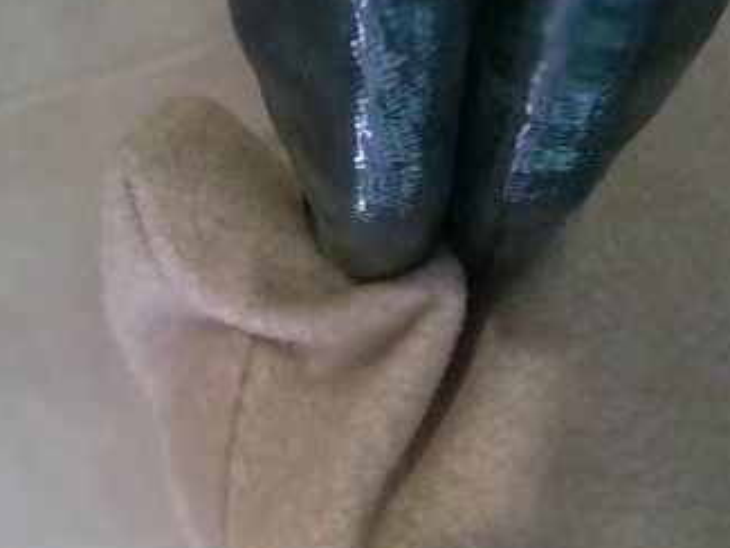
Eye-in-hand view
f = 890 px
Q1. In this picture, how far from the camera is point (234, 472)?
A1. 10.2cm

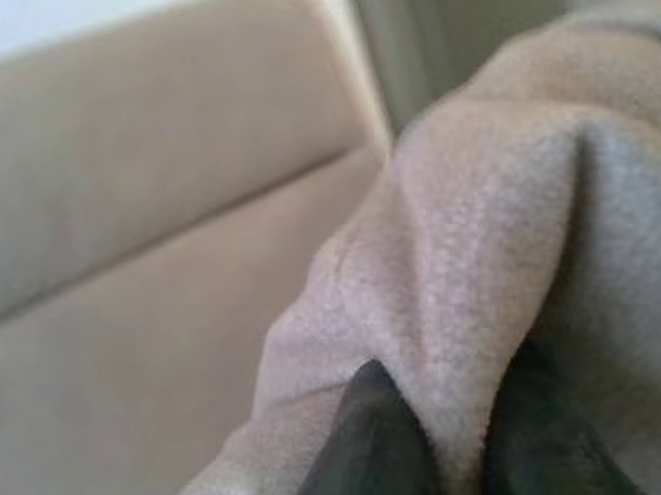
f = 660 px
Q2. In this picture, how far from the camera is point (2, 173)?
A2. 54.7cm

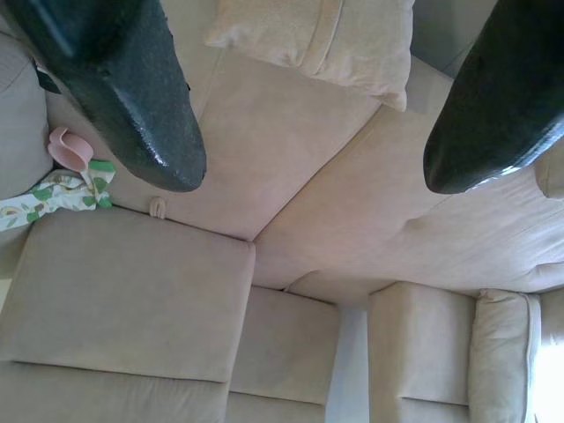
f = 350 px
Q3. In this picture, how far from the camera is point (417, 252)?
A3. 101.3cm

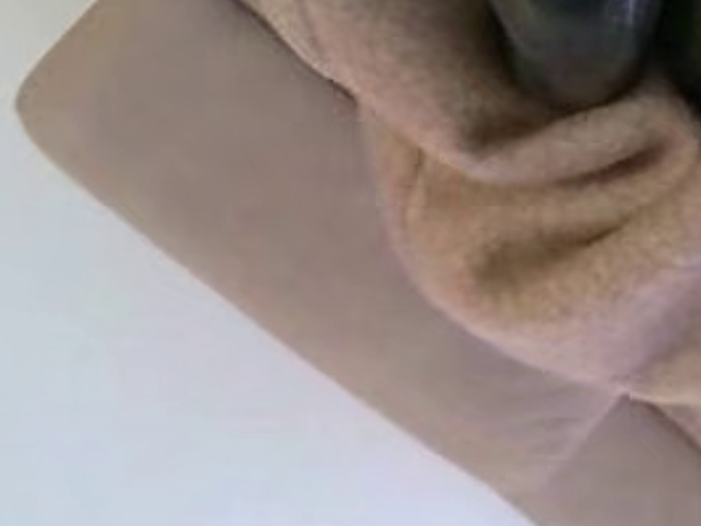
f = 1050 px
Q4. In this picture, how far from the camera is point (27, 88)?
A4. 93.2cm

